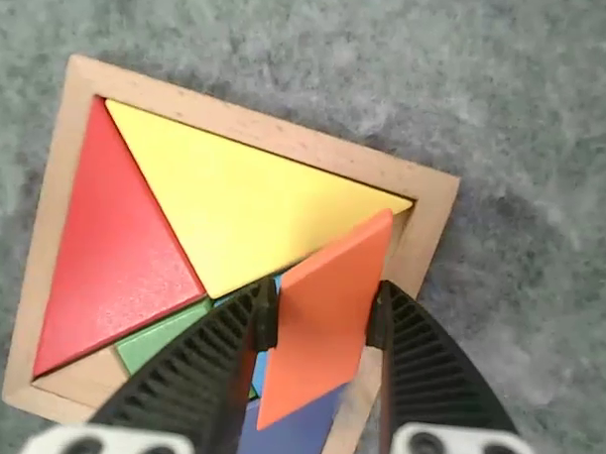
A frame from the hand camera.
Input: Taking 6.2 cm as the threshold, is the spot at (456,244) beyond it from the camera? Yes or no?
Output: Yes.
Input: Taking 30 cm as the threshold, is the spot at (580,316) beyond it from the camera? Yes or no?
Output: No.
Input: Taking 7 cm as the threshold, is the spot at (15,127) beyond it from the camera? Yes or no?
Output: Yes.
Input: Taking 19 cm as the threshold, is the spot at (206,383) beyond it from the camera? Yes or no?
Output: No.
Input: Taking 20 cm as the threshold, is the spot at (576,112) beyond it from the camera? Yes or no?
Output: No.
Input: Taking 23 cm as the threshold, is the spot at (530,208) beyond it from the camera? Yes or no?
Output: No.
